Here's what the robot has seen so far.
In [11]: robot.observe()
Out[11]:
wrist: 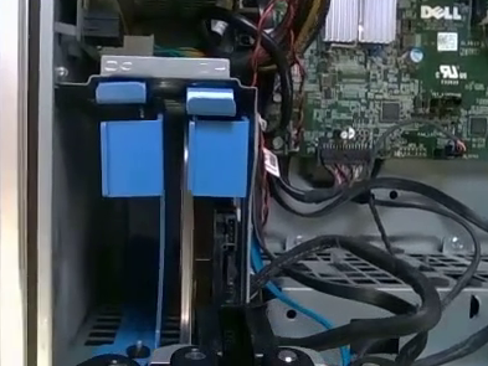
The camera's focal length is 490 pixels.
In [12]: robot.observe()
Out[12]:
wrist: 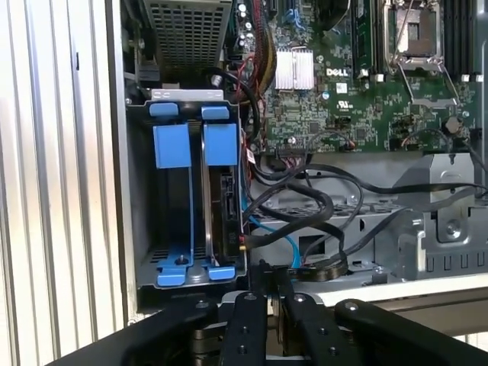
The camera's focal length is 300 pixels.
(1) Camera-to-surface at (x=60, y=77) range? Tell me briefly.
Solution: Roughly 12.4 in from the viewpoint.
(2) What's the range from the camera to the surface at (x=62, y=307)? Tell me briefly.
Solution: Estimated at 12.6 in.
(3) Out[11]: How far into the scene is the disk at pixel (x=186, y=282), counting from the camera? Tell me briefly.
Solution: Roughly 7.0 in from the viewpoint.
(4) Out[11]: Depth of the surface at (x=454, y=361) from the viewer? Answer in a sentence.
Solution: It's roughly 9.8 in from the lens.
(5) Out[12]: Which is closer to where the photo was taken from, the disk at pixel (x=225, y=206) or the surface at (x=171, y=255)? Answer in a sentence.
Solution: I'd say the disk at pixel (x=225, y=206).
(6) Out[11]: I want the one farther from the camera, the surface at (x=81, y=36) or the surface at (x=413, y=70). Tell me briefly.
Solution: Probably the surface at (x=413, y=70).
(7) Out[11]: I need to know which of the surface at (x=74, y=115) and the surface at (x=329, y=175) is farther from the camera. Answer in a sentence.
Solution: The surface at (x=329, y=175) is the farther one.
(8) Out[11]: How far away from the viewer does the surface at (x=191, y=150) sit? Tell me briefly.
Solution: Approximately 6.6 in.
